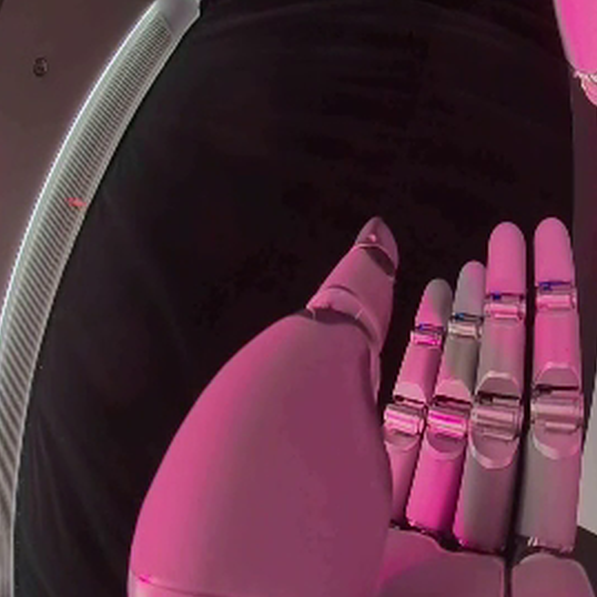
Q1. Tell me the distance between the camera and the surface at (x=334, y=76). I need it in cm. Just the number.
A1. 74.8

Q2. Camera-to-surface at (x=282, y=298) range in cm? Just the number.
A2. 60.7

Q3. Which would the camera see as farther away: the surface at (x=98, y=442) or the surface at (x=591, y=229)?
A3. surface at (x=98, y=442)

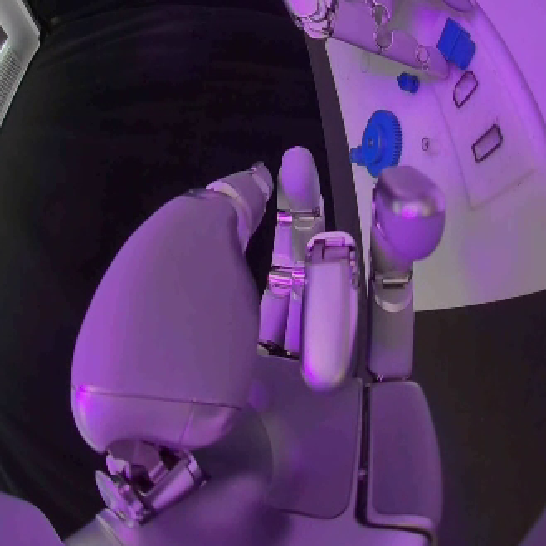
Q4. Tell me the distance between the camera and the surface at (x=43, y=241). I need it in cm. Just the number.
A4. 46.8

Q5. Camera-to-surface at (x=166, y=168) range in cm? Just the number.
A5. 53.8

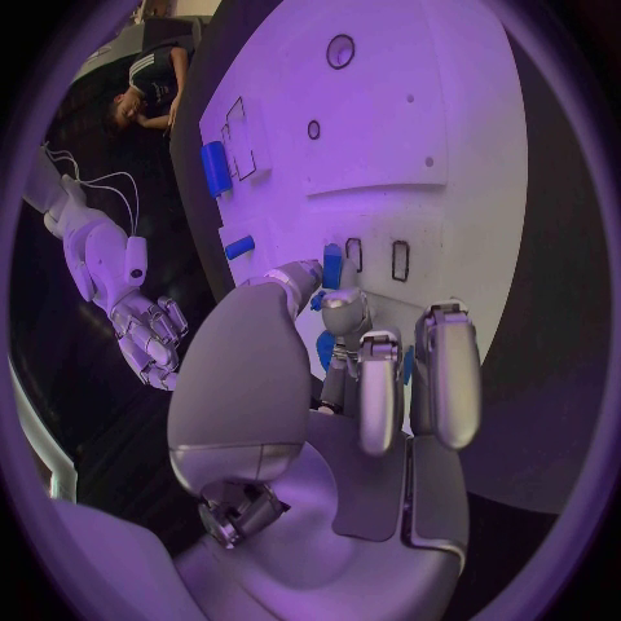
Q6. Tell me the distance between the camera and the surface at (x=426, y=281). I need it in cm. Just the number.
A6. 10.1

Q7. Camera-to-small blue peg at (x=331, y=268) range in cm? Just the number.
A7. 12.6

